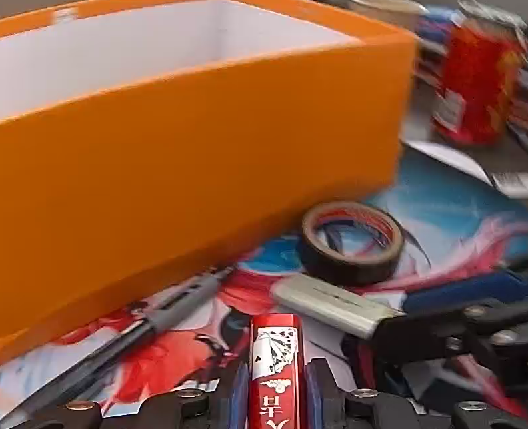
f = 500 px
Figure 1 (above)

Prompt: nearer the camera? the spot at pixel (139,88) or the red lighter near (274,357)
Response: From the camera's viewpoint, the closer of the spot at pixel (139,88) and the red lighter near (274,357) is the red lighter near (274,357).

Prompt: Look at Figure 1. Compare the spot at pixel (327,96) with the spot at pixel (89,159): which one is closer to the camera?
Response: From the camera's viewpoint, the closer of the spot at pixel (327,96) and the spot at pixel (89,159) is the spot at pixel (89,159).

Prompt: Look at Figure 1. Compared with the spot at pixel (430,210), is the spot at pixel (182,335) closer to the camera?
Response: yes

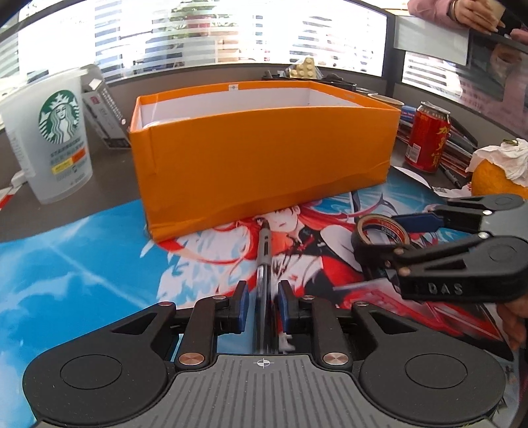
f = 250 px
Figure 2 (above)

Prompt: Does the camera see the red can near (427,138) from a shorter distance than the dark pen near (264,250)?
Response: no

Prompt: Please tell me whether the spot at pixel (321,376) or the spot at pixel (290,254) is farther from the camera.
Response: Measured from the camera, the farther of the spot at pixel (321,376) and the spot at pixel (290,254) is the spot at pixel (290,254).

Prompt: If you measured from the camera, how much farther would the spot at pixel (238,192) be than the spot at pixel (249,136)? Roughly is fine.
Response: Seen from the camera, the spot at pixel (238,192) lies further off than the spot at pixel (249,136) by about 3 centimeters.

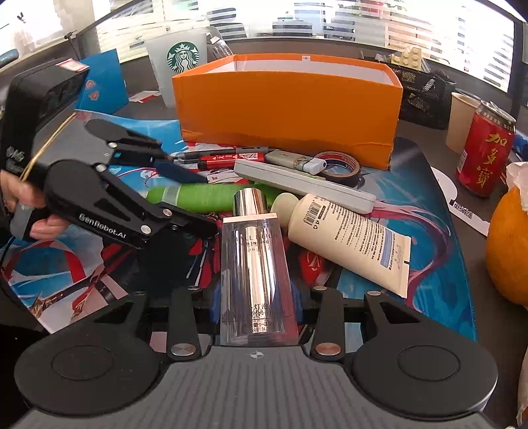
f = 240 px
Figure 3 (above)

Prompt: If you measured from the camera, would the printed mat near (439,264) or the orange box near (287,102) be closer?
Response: Looking at the printed mat near (439,264) and the orange box near (287,102), what sits nearer the lens is the printed mat.

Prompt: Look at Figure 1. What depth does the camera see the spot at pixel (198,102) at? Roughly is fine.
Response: The distance from the camera to the spot at pixel (198,102) is 19 centimeters.

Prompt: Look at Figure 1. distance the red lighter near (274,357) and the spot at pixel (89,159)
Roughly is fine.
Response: Going straight from the red lighter near (274,357) to the spot at pixel (89,159) covers 9 centimeters.

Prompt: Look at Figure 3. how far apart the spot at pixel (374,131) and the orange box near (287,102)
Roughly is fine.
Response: As the crow flies, the spot at pixel (374,131) to the orange box near (287,102) is 10 centimeters.

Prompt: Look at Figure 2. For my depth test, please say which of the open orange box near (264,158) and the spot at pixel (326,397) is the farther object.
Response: For the open orange box near (264,158) versus the spot at pixel (326,397), the deeper object is the open orange box near (264,158).

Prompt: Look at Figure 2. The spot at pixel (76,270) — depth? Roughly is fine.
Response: The distance from the camera to the spot at pixel (76,270) is 17 centimeters.

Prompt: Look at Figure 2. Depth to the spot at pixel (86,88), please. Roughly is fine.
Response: The spot at pixel (86,88) lies at roughly 25 centimeters from the camera.

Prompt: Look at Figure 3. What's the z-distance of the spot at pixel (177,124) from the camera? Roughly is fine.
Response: The estimated depth of the spot at pixel (177,124) from the camera is 41 centimeters.

